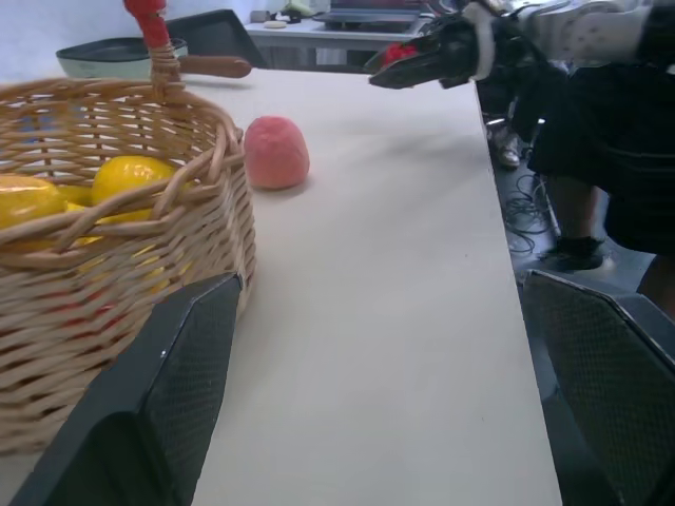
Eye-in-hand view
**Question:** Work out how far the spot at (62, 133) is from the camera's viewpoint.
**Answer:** 26.6 centimeters.

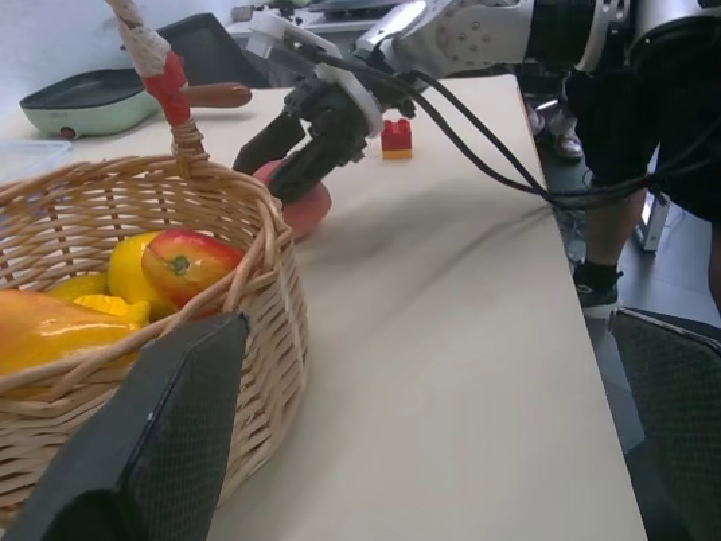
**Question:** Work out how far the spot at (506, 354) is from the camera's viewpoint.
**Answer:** 29.9 centimeters.

